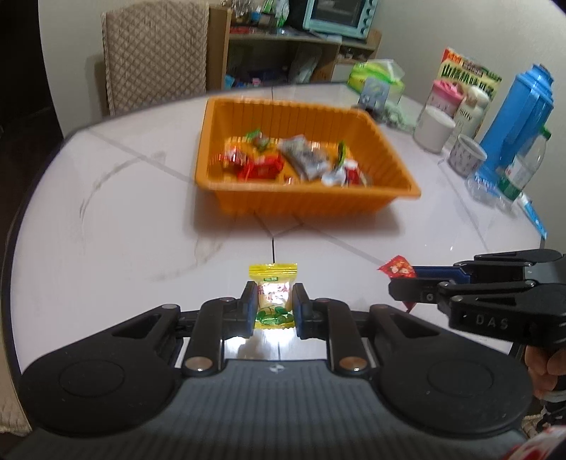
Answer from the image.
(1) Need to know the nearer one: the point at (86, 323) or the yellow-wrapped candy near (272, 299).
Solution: The yellow-wrapped candy near (272, 299).
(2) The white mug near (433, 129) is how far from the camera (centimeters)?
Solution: 49.0 cm or so.
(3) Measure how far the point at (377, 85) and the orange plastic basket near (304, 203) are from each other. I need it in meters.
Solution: It's about 0.411 m.
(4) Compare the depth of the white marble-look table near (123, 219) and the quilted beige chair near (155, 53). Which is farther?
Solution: The quilted beige chair is deeper.
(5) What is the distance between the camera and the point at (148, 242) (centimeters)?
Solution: About 27.7 cm from the camera.
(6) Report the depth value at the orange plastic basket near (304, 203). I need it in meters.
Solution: 0.318 m or so.
